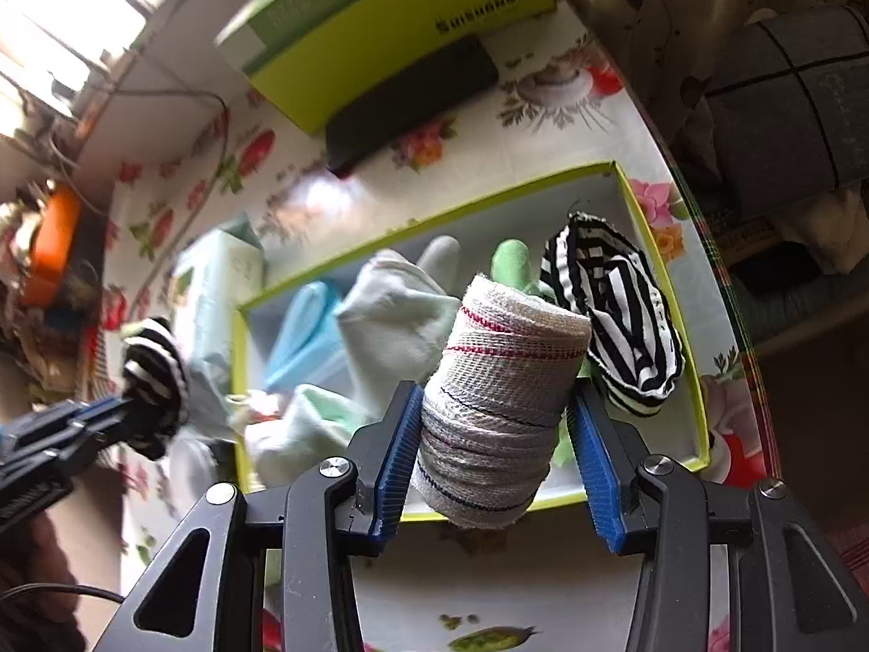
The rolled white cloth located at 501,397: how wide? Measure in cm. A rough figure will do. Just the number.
4
